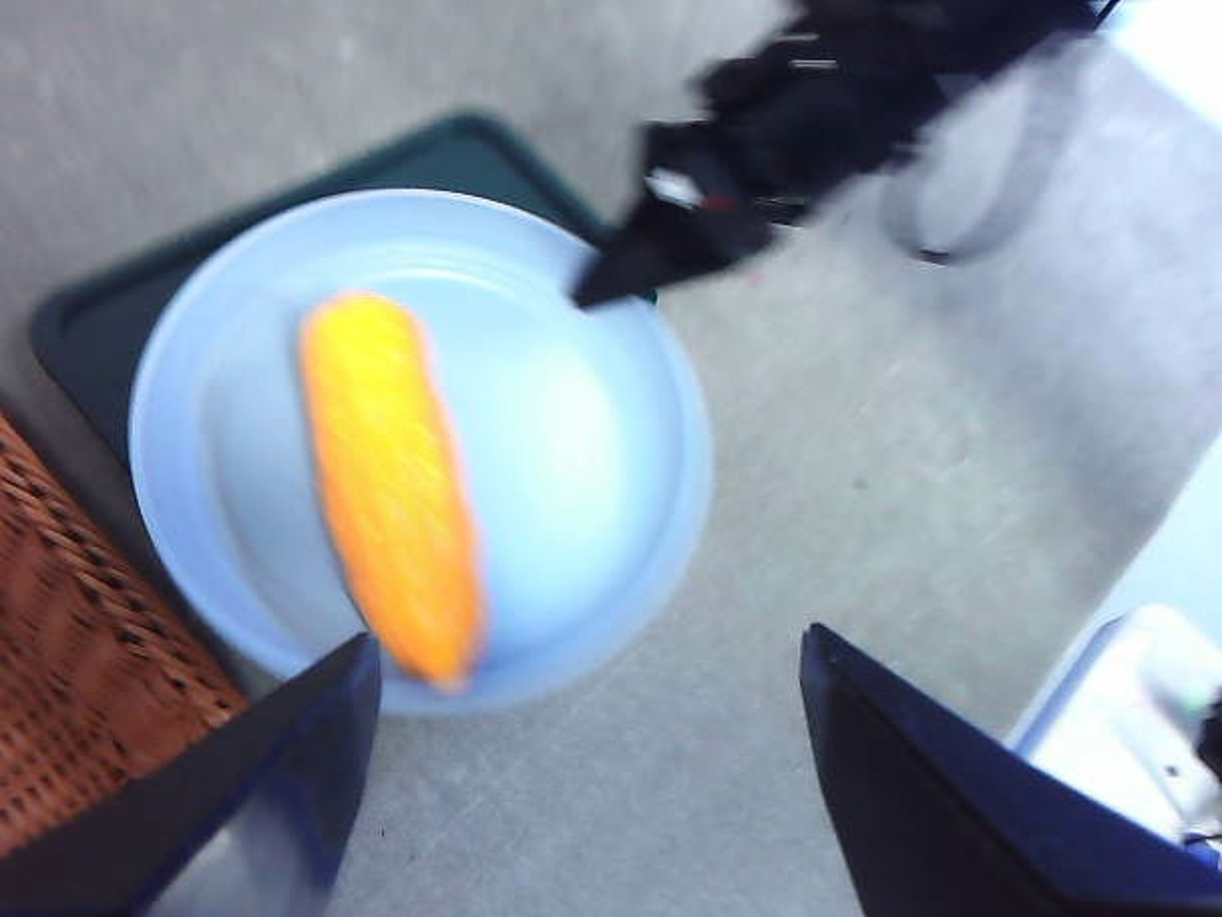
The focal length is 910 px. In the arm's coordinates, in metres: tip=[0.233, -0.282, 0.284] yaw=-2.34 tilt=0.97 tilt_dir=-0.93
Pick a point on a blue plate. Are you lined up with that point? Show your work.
Blue plate: pixel (575, 409)
Where the gripper would land if lowered straight down: (443, 916)
Offset right in the image: about 0.037 m
Offset up in the image: about 0.195 m
Image right, in the arm's axes = (cos(yaw), sin(yaw)) = (cos(-2.34), sin(-2.34)) = (-0.696, -0.718)
Image up, in the arm's axes = (-sin(yaw), cos(yaw)) = (0.718, -0.696)
Move = offset right * image right + offset up * image up = 0.037 * (-0.696, -0.718) + 0.195 * (0.718, -0.696) = (0.114, -0.162) m
Target = tip + move = (0.233, -0.282) + (0.114, -0.162) = (0.347, -0.444) m
Length of the move = sqrt(0.114^2 + (-0.162)^2) = 0.198 m
Lined up (within 0.02 m)? 0.198 >= 0.02, so no
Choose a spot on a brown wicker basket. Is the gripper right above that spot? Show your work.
Brown wicker basket: pixel (77, 686)
Where the gripper would land if lowered straight down: (443, 916)
Offset right in the image: about -0.138 m
Offset up in the image: about 0.067 m
Image right, in the arm's axes = (cos(yaw), sin(yaw)) = (cos(-2.34), sin(-2.34)) = (-0.696, -0.718)
Image up, in the arm's axes = (-sin(yaw), cos(yaw)) = (0.718, -0.696)
Move = offset right * image right + offset up * image up = -0.138 * (-0.696, -0.718) + 0.067 * (0.718, -0.696) = (0.144, 0.052) m
Target = tip + move = (0.233, -0.282) + (0.144, 0.052) = (0.377, -0.230) m
Length of the move = sqrt(0.144^2 + 0.052^2) = 0.153 m
Lined up (within 0.02 m)? 0.153 >= 0.02, so no
